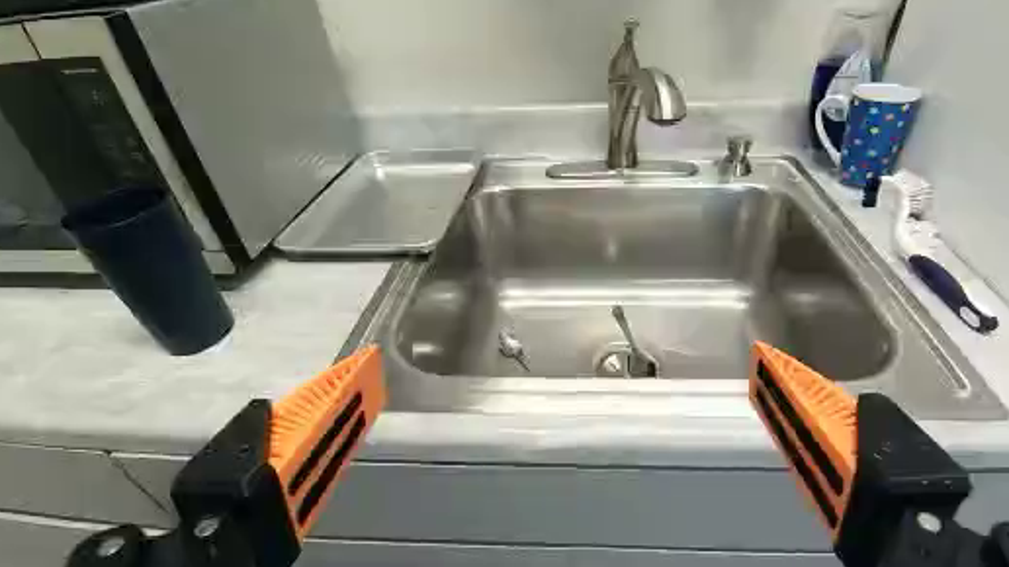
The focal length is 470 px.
Question: Sanity check: how long is the dark blue cup seen at (151, 276) really?
Answer: 18 centimeters

Question: What distance is the blue dotted mug seen at (877, 128) from the camera at?
Answer: 66 centimeters

Question: Need to know the nearer one: the metal tray seen at (384, 202) or the brush seen at (937, 268).
Answer: the brush

Question: Which has more distance from the camera: the sink seen at (605, 276) or the metal faucet seen at (628, 108)?
Answer: the sink

